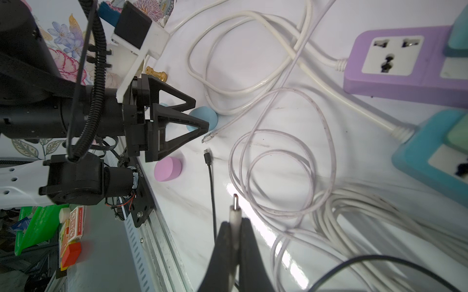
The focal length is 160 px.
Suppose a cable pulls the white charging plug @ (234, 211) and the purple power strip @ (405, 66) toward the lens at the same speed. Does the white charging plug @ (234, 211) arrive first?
yes
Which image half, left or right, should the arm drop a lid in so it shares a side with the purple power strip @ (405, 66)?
right
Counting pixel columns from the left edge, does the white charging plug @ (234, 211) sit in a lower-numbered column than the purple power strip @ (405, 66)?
yes
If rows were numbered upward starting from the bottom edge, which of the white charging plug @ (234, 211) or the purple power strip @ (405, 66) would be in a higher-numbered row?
the purple power strip
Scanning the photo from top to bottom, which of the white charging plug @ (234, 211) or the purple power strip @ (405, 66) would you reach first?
the purple power strip
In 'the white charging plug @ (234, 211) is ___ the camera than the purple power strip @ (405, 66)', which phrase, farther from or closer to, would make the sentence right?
closer to
